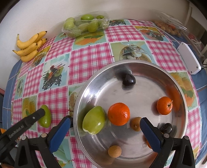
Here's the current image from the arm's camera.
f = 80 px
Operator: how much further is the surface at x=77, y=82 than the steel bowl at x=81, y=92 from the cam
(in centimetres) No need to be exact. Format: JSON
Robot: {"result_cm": 5}
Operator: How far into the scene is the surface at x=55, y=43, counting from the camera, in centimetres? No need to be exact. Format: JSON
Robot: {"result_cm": 30}
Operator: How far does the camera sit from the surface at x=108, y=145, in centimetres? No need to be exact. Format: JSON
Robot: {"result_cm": 13}
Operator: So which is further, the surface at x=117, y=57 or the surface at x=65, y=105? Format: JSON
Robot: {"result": "surface at x=117, y=57"}
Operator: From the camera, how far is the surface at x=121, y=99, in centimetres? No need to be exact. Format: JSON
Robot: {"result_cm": 17}
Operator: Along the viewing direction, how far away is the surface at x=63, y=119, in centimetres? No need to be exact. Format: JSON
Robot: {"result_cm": 9}
